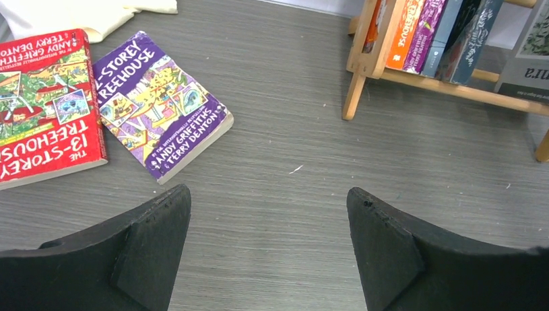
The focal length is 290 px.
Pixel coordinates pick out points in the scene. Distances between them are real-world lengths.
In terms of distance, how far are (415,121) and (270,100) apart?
0.243 m

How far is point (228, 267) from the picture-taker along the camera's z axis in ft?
1.138

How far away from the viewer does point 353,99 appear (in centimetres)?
43.7

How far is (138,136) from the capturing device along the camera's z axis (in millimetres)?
374

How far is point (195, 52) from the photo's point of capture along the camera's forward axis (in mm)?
470

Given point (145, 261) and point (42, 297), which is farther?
point (145, 261)

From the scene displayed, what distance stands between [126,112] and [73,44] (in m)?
0.119

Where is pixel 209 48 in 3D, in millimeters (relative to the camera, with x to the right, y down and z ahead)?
(-106, -175, 478)

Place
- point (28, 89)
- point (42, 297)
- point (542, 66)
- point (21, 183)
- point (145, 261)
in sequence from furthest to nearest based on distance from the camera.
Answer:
point (542, 66)
point (28, 89)
point (21, 183)
point (145, 261)
point (42, 297)

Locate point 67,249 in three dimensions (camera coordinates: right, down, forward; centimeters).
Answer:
(-4.9, 2.2, 6.8)

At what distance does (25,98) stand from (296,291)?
16.27 inches

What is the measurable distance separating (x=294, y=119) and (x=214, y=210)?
18.1 centimetres

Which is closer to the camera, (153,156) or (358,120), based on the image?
(153,156)

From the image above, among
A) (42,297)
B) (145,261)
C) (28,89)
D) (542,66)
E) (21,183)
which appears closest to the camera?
(42,297)

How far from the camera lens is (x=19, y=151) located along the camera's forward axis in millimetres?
340

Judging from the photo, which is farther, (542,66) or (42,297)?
(542,66)

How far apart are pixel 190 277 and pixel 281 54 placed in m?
0.368

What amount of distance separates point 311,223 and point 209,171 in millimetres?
153

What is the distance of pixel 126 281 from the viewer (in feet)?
0.274

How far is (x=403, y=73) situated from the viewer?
0.383m

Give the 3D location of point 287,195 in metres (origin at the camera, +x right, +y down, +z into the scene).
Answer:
(0.017, 0.054, 0.395)

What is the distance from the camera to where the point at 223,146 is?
1.347 ft

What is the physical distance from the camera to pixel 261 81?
1.531 feet
